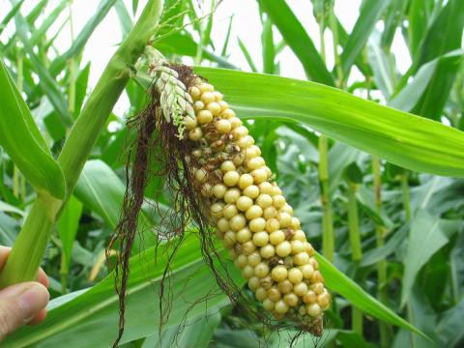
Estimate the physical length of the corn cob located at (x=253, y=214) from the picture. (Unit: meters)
~0.125 m.
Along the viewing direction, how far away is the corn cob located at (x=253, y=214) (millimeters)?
~410 mm.
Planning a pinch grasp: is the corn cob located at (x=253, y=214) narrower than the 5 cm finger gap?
Yes.
